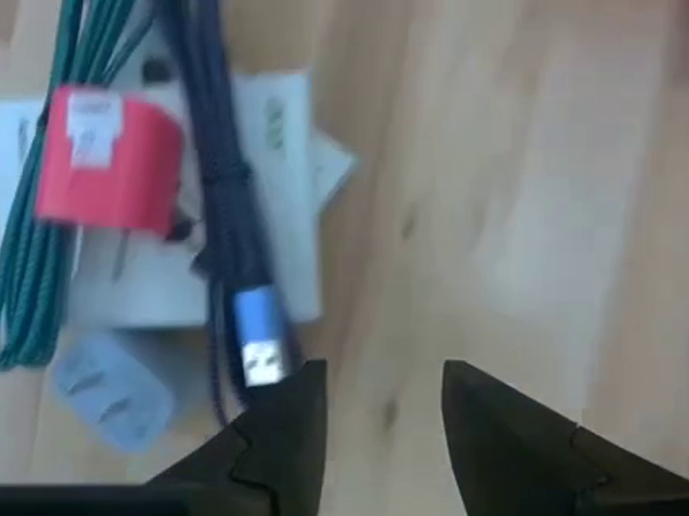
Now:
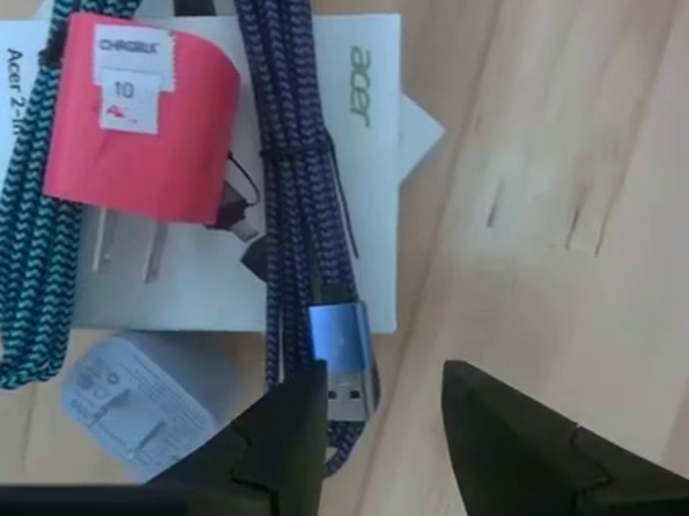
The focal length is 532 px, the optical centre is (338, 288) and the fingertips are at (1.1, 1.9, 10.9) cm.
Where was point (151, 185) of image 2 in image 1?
[109, 206]
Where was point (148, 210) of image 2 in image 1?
[108, 224]
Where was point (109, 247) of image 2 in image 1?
[84, 258]
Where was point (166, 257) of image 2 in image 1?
[128, 263]
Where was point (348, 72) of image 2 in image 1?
[266, 117]
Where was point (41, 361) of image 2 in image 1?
[33, 346]
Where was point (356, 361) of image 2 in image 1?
[273, 335]
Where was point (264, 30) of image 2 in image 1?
[197, 90]
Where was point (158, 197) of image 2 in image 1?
[115, 214]
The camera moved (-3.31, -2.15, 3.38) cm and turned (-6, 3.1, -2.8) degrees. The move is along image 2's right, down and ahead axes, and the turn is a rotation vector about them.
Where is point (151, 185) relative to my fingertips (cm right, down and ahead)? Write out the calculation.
In image 1: (109, 206)
Lens distortion: small
Without the rotation = (109, 206) rotated by (6, -3.1, 2.8) degrees = (74, 132)
Parallax in x = 74 - 151 = -77 px
Pixels from centre = 74 - 338 = -264 px
Depth = (focal length * move right - pixels from centre * move ahead) / parallax = (532 * (-3.31) - (-264) * 3.38) / (-77) = (-1760.92 - (-892.32)) / (-77) = -868.6 / (-77) = 11.3 cm
Right of the camera = (x - centre x) * depth / focal length = (151 - 338) * 11.3 / 532 = -4.0 cm
Down from the camera = (y - centre y) * depth / focal length = (185 - 288) * 11.3 / 532 = -2.2 cm
Offset = (right, down, depth) - fingertips = (-4.0, -2.2, 11.3) - (1.1, 1.9, 10.9) = (-5.1, -4.1, 0.4) cm
Between the fingers? no
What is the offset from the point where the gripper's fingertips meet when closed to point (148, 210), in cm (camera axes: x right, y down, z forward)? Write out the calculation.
In image 1: (108, 224)
Lens distortion: small
Without the rotation = (108, 224) rotated by (6, -3.1, 2.8) degrees = (73, 152)
Parallax in x = 73 - 148 = -75 px
Pixels from centre = 73 - 338 = -265 px
Depth = (focal length * move right - pixels from centre * move ahead) / parallax = (532 * (-3.31) - (-265) * 3.38) / (-75) = (-1760.92 - (-895.7)) / (-75) = -865.22 / (-75) = 11.5 cm
Right of the camera = (x - centre x) * depth / focal length = (148 - 338) * 11.5 / 532 = -4.1 cm
Down from the camera = (y - centre y) * depth / focal length = (210 - 288) * 11.5 / 532 = -1.7 cm
Offset = (right, down, depth) - fingertips = (-4.1, -1.7, 11.5) - (1.1, 1.9, 10.9) = (-5.2, -3.6, 0.6) cm
Between the fingers? no
